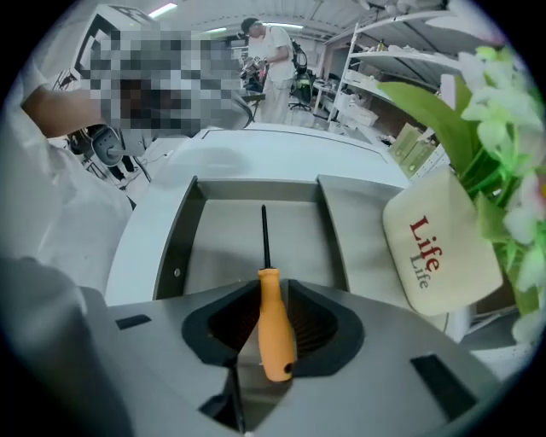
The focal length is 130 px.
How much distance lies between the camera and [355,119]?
109.1 cm

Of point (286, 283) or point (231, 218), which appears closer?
point (286, 283)

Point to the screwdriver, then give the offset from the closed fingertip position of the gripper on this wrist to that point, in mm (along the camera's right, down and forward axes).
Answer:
[275,337], offset (8, 46, -22)

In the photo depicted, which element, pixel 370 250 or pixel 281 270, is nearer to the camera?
pixel 370 250

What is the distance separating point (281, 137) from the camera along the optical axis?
0.275m

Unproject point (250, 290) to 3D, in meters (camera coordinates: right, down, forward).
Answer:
(-0.017, 0.055, 0.090)

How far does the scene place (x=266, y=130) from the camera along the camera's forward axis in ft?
0.962

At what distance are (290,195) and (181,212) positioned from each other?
0.396 feet

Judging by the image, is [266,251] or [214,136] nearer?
[266,251]

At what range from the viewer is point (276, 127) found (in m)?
0.304

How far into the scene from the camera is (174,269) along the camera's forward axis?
9.4 cm

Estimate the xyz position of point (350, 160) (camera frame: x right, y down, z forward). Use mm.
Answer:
(174, -130, 253)

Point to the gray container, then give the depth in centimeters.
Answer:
[181, 247], 10.6 centimeters

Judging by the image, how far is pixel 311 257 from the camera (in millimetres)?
128

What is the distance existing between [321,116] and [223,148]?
127.89 inches

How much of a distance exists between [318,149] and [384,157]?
0.243 meters

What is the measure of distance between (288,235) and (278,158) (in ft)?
0.520

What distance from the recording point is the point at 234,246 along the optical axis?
0.425ft

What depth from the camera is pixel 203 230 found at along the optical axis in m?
0.137
